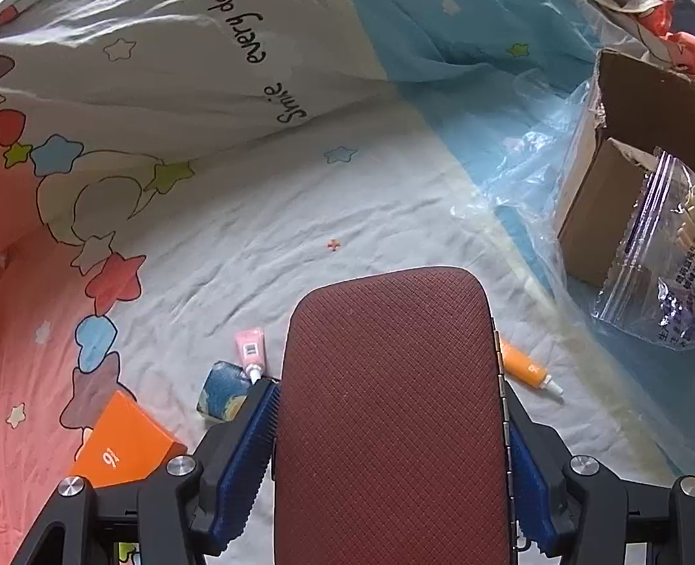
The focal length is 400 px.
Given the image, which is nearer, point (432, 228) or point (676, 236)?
point (676, 236)

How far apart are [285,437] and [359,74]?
42.6 centimetres

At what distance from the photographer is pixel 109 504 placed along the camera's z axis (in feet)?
0.219

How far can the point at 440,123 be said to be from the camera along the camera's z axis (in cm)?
44.4

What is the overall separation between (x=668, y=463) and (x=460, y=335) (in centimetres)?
29.5

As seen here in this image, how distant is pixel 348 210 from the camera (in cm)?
38.7

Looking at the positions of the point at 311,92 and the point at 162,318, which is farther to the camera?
the point at 311,92

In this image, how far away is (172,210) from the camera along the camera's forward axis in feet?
1.376

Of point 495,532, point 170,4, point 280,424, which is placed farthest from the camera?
point 170,4

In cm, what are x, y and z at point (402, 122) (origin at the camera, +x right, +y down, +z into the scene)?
(6.4, -19.3, 45.1)

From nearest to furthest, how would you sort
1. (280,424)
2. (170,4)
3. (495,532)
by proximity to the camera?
(495,532)
(280,424)
(170,4)

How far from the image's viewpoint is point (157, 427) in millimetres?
275

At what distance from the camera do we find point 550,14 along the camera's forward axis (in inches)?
16.00

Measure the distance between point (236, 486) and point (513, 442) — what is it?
6.5 cm

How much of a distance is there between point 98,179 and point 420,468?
0.499 meters

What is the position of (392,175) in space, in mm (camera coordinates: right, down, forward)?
(46, -112, 406)

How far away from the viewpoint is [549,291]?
0.310 metres

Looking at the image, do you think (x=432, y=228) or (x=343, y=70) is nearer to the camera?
(x=432, y=228)

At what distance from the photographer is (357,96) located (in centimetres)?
44.8

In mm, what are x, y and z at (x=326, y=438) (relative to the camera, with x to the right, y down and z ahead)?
(-6, 40, 99)

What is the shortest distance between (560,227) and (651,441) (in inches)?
7.81

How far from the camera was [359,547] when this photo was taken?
81 mm
